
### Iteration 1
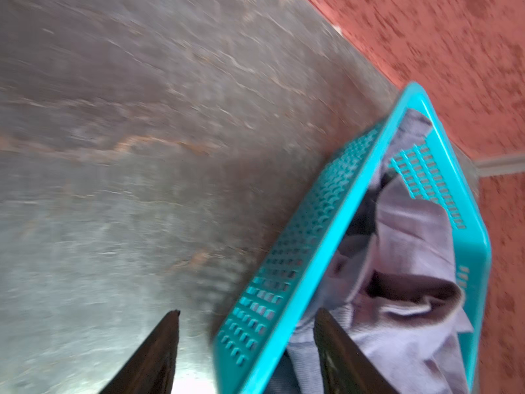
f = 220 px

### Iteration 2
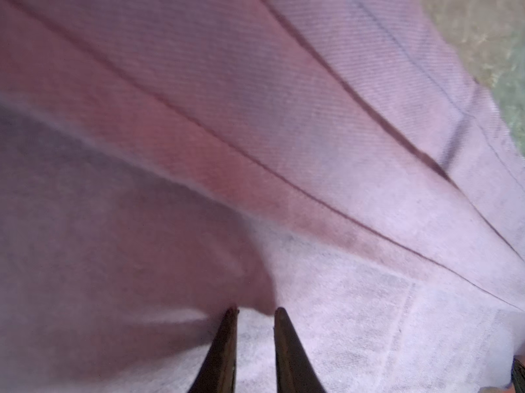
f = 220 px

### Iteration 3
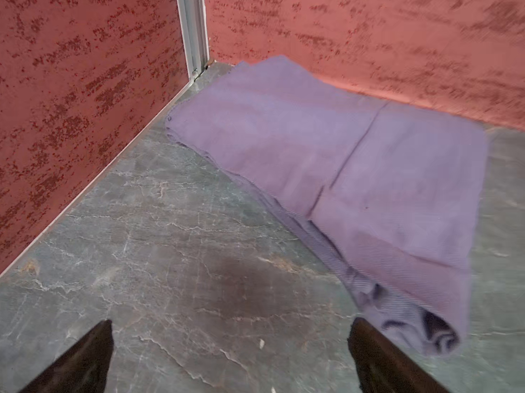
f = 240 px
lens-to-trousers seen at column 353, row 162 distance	307 mm.
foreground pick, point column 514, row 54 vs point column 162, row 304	Point column 162, row 304.
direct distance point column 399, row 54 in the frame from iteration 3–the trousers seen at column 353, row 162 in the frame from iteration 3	190 mm.
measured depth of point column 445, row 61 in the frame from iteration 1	402 mm.
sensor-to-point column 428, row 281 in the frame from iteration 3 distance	200 mm.
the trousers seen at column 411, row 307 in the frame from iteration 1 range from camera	146 mm.
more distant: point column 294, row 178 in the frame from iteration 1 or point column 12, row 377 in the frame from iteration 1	Point column 294, row 178 in the frame from iteration 1.
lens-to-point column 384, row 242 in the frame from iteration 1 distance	216 mm.
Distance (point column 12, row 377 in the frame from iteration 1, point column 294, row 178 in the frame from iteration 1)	281 mm.
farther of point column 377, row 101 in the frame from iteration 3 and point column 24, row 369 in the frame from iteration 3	Point column 377, row 101 in the frame from iteration 3.
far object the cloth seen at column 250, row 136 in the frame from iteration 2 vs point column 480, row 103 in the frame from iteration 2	Point column 480, row 103 in the frame from iteration 2.
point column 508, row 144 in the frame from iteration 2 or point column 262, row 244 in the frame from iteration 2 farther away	Point column 508, row 144 in the frame from iteration 2.
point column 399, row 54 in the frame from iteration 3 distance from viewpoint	376 mm.
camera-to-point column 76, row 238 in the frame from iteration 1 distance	155 mm.
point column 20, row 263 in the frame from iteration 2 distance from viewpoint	59 mm.
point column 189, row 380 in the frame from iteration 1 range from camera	192 mm.
